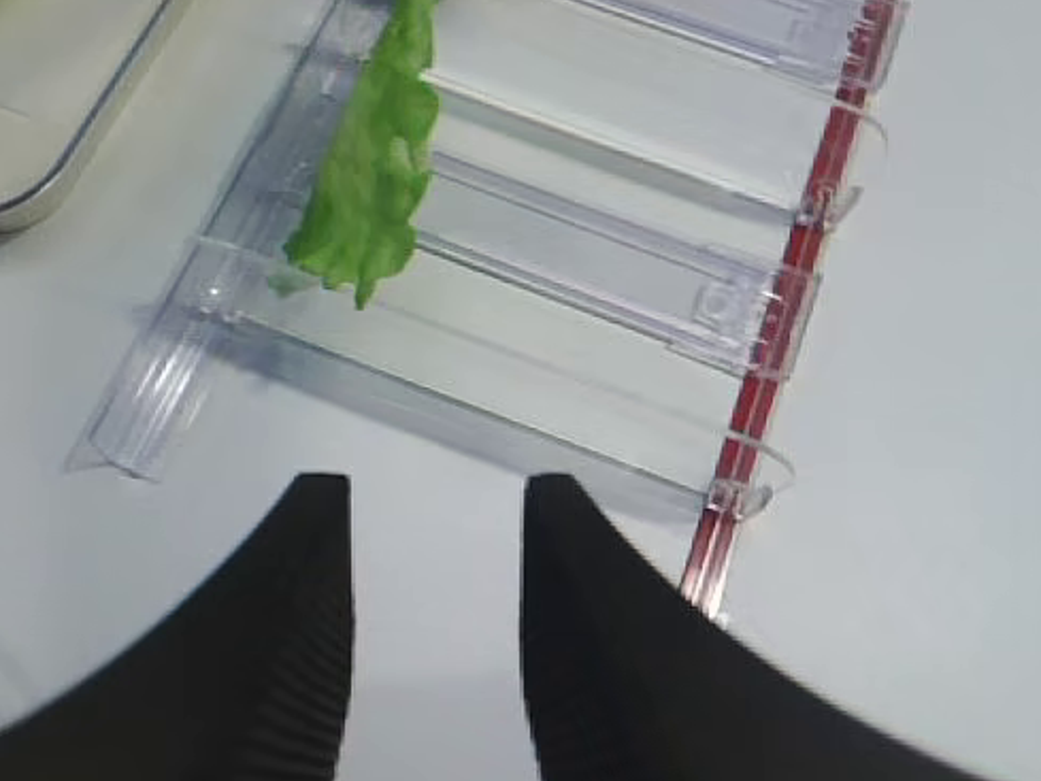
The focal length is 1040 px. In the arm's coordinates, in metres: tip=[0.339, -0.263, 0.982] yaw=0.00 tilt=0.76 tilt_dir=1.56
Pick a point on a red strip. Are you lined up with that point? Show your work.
Red strip: pixel (820, 218)
Spot straight below the gripper: (431, 643)
Offset right in the image ≈ 0.129 m
Offset up in the image ≈ 0.137 m
Image right, in the arm's axes = (cos(yaw), sin(yaw)) = (cos(0.00), sin(0.00)) = (1.000, 0.000)
Image up, in the arm's axes = (-sin(yaw), cos(yaw)) = (0.000, 1.000)
Move = offset right · image right + offset up · image up = 0.129 · (1.000, 0.000) + 0.137 · (0.000, 1.000) = (0.129, 0.137) m
New position = tip + move = (0.339, -0.263) + (0.129, 0.137) = (0.468, -0.126) m
Distance to move = √(0.129² + 0.137²) = 0.188 m
Lined up (within 0.02 m)? 0.188 ≥ 0.02, so no
